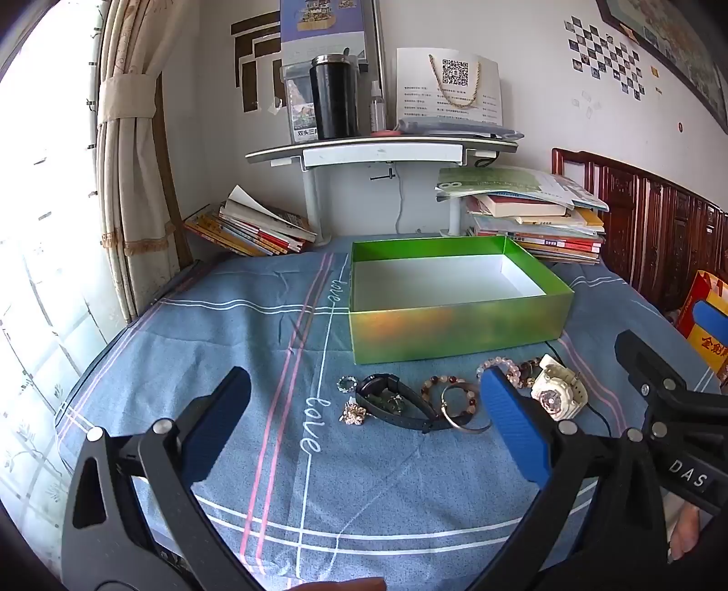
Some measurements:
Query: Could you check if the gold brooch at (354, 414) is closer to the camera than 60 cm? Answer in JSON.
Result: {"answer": true}
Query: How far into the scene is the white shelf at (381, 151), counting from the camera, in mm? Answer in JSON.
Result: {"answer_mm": 381}
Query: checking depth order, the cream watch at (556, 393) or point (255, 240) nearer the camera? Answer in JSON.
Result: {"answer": "cream watch at (556, 393)"}
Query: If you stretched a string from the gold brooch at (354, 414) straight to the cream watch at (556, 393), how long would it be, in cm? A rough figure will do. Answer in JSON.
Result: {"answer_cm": 19}
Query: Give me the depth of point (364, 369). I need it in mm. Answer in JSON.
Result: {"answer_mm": 307}
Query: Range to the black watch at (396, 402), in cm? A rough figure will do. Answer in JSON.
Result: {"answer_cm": 25}
